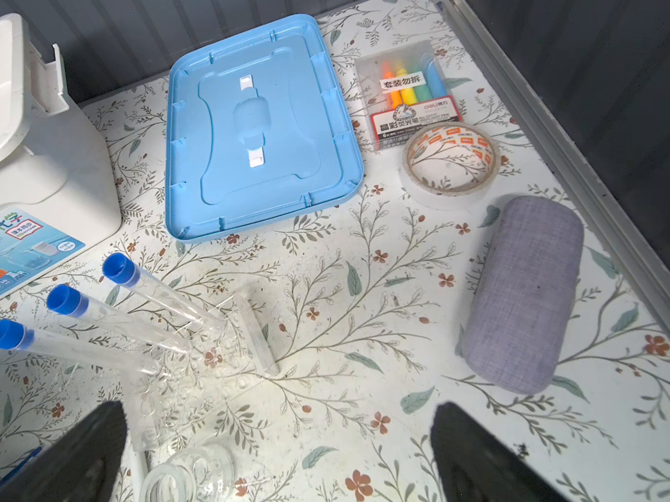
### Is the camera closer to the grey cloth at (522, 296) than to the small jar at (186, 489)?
No.

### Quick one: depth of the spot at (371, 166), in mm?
Looks like 377 mm.

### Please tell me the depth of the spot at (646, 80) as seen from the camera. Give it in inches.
That's 12.9 in.

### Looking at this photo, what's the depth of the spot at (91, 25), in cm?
About 42.9 cm.

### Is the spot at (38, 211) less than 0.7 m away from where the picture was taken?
Yes.

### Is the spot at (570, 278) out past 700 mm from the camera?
No.

